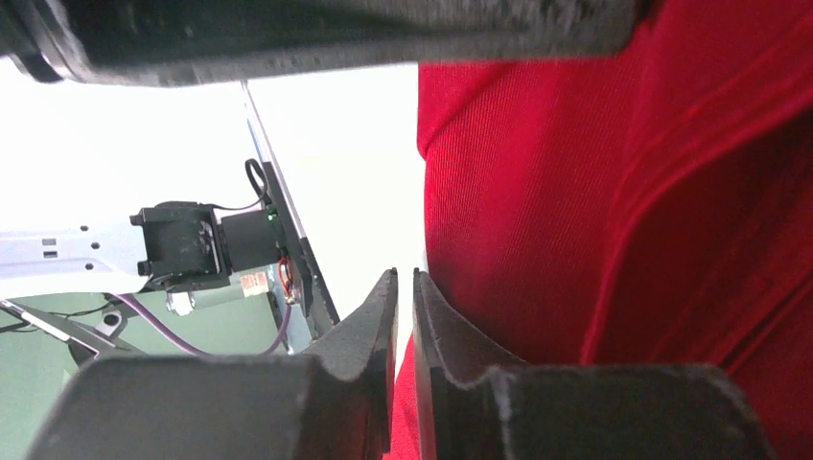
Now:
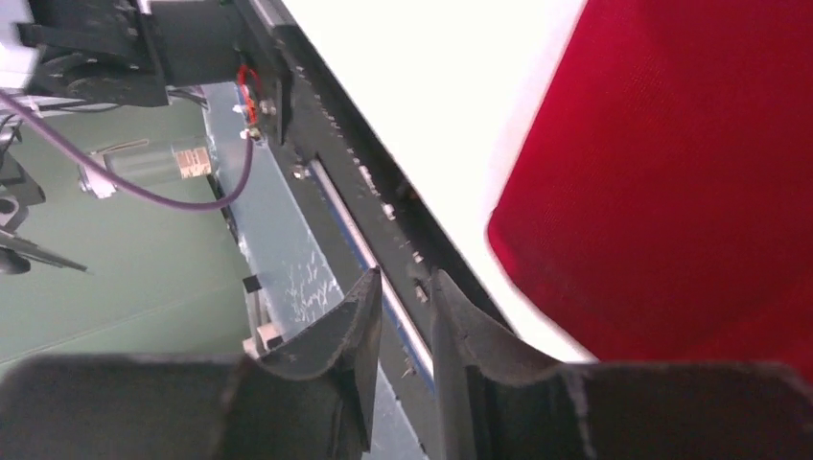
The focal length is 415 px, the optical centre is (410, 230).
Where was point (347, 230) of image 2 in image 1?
hidden
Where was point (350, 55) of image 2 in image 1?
[338, 296]
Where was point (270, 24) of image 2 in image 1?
[299, 236]
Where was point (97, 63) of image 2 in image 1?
[183, 275]
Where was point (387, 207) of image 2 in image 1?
hidden
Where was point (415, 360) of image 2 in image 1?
out of view
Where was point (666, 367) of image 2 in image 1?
on the gripper
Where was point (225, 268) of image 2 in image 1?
hidden
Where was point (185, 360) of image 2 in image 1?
on the gripper
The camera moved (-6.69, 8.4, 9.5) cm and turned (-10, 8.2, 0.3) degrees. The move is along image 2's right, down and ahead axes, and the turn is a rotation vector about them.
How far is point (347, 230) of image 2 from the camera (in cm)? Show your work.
In image 1: hidden, so can't triangulate
Depth: about 27.5 cm
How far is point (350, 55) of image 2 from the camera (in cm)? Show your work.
In image 1: (338, 296)
Lens distortion: small
Corrected for the turn = (338, 296) rotated by (10, -8.2, -0.3) degrees = (276, 224)
Parallax in y = 224 - 55 = 169 px
Pixels from centre = 224 - 230 = -6 px
Depth = (focal length * move down - pixels from centre * move ahead) / parallax = (415 * 8.4 - (-6) * 9.5) / 169 = (3486 - (-57)) / 169 = 3543 / 169 = 21.0 cm
